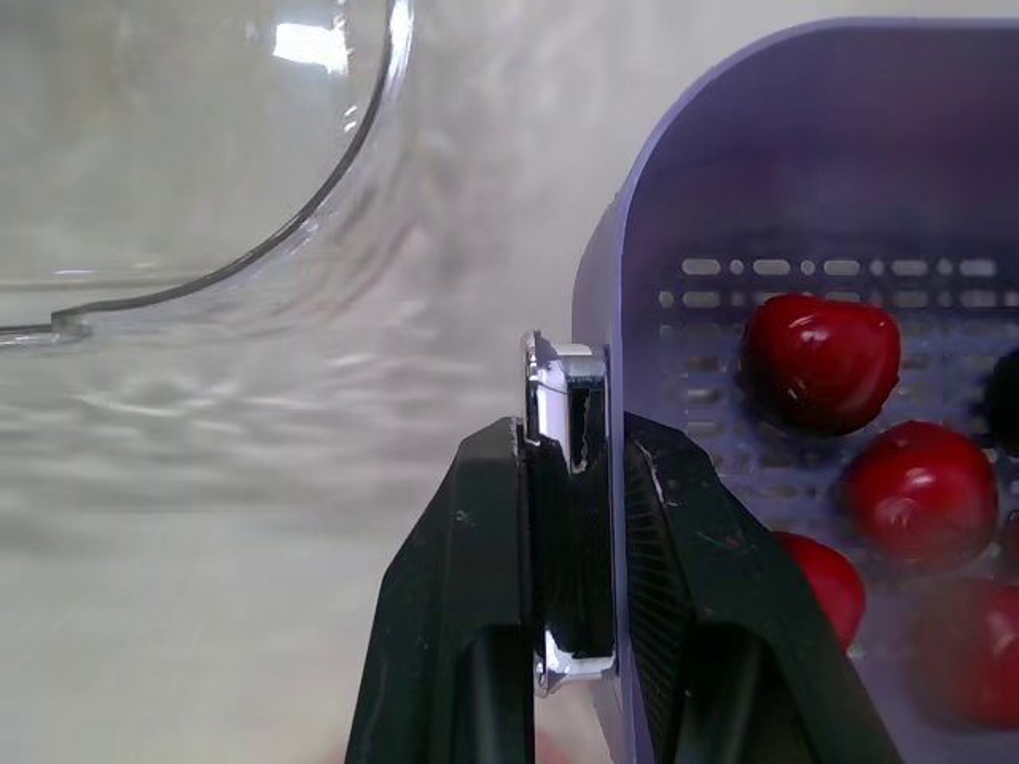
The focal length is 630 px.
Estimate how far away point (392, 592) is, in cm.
6.4
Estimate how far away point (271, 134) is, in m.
0.153
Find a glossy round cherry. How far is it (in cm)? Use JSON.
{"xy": [819, 357], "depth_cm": 12.6}
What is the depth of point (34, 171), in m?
0.152
